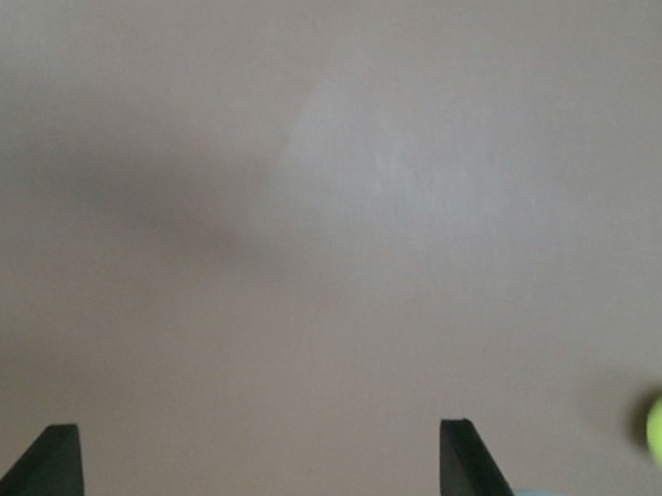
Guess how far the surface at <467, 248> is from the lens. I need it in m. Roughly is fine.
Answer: 0.52 metres
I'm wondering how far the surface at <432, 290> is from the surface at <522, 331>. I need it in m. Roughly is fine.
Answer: 0.09 metres
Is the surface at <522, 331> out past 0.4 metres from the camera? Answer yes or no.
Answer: yes
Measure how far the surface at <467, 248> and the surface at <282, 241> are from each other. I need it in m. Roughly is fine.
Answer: 0.16 metres
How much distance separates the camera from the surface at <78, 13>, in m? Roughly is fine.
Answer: 0.47 metres
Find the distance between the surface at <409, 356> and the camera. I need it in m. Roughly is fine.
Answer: 0.53 metres
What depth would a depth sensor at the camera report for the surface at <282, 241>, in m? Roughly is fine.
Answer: 0.51 metres
